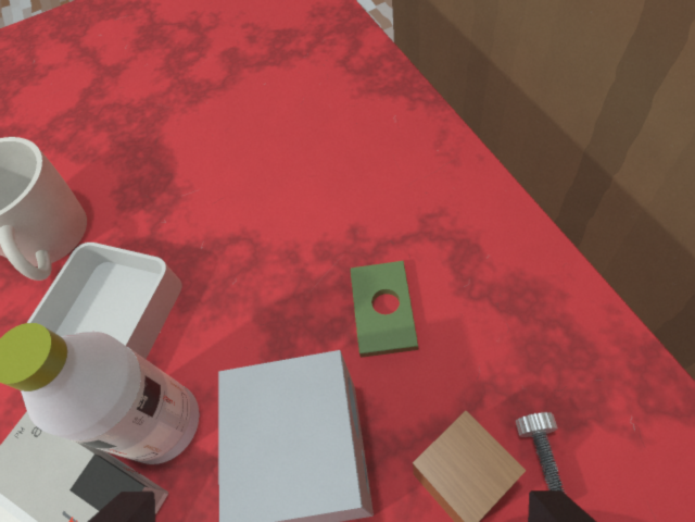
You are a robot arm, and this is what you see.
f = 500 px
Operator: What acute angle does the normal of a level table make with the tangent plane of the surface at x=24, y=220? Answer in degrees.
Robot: 4
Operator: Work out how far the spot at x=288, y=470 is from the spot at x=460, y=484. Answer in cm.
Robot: 9.5
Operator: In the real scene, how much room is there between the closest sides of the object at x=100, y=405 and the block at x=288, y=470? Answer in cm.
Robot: 4.1
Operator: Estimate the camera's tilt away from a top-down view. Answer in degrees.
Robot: 31
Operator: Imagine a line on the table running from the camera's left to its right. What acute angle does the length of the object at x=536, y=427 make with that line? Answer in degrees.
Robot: 83
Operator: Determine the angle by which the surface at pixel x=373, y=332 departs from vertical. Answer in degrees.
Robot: 90
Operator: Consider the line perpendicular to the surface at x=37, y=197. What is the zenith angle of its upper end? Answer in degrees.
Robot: 88
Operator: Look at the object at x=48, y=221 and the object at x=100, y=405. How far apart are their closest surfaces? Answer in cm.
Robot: 12.2
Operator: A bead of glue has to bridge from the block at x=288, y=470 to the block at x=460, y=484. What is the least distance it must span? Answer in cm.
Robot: 3.0
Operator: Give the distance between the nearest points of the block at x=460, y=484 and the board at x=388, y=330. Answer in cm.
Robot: 6.1
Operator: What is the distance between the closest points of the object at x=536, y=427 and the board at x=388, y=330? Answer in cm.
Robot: 8.0
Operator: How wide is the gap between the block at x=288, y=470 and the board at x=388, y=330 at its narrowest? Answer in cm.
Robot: 2.2
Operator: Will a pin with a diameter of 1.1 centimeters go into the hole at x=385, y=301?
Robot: yes
